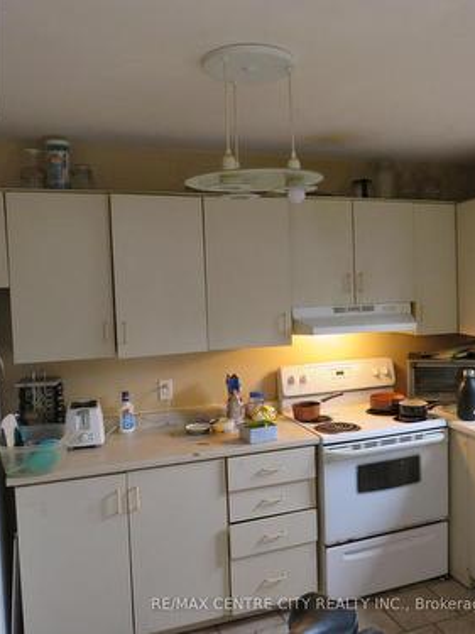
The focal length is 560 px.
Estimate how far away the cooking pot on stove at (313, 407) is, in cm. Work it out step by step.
Edges: (292, 407), (343, 394)
Physical size ≈ 29.1 cm
Size in the image = √((343 - 292)² + (407 - 394)²) = 53 px
Depth = focal length · physical size / size in the image = 560 · 29.1 / 53 = 307.5 cm
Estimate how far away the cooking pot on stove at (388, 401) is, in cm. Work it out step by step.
Edges: (369, 397), (405, 397)
Physical size ≈ 20.3 cm
Size in the image = 405 - 369 = 36 px
Depth = focal length · physical size / size in the image = 560 · 20.3 / 36 = 315.8 cm
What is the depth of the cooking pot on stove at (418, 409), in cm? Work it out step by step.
Edges: (398, 403), (436, 404)
Physical size ≈ 20.4 cm
Size in the image = √((436 - 398)² + (404 - 403)²) = 38 px
Depth = focal length · physical size / size in the image = 560 · 20.4 / 38 = 300.6 cm
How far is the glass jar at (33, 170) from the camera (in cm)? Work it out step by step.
Edges: (32, 147), (32, 188)
Physical size ≈ 19.6 cm
Size in the image = 188 - 147 = 41 px
Depth = focal length · physical size / size in the image = 560 · 19.6 / 41 = 267.7 cm
